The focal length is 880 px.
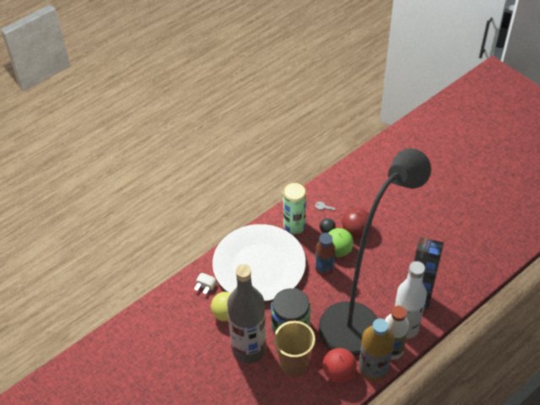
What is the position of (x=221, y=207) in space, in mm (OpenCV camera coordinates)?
(-171, 19, 3094)

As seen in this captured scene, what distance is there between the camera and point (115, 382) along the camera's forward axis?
1861 millimetres

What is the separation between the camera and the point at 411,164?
172.4 centimetres

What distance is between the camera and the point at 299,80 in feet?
11.450

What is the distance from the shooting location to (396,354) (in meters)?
1.867

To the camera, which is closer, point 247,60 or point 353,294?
point 353,294

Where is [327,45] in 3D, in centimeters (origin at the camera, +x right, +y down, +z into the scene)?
(23.9, -64.6, 361.5)

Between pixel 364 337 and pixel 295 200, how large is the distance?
1.244 ft

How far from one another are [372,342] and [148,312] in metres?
0.524

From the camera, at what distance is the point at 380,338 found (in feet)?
5.720

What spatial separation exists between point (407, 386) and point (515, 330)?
40.4 centimetres

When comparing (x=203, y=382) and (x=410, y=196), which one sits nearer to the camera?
(x=203, y=382)

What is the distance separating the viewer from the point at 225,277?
2.007 m

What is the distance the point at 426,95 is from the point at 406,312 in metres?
1.498

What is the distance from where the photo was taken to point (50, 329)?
2.799m

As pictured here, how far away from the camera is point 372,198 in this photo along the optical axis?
2.159 metres

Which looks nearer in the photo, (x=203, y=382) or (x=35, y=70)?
(x=203, y=382)
